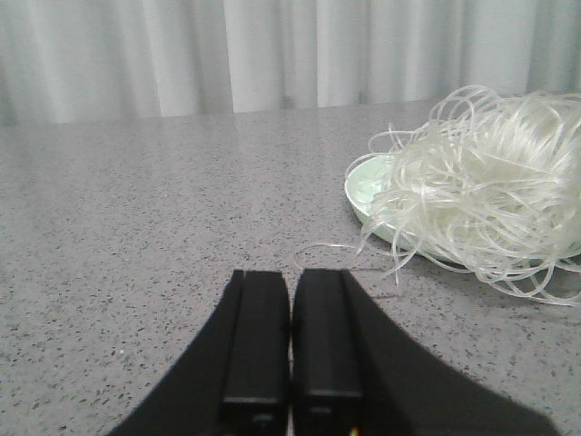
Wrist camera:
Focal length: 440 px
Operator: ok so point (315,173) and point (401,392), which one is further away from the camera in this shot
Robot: point (315,173)
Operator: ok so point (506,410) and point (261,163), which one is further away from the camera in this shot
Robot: point (261,163)
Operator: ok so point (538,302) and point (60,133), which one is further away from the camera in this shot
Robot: point (60,133)
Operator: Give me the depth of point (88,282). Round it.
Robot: 0.29 m
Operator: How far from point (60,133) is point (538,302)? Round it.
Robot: 0.65 m
